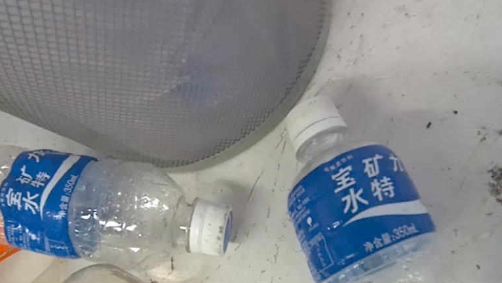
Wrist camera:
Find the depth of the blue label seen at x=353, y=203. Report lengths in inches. By my estimate, the blue label seen at x=353, y=203 is 8.1 inches from the camera.
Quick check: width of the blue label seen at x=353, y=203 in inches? The physical width of the blue label seen at x=353, y=203 comes out to 2.3 inches.
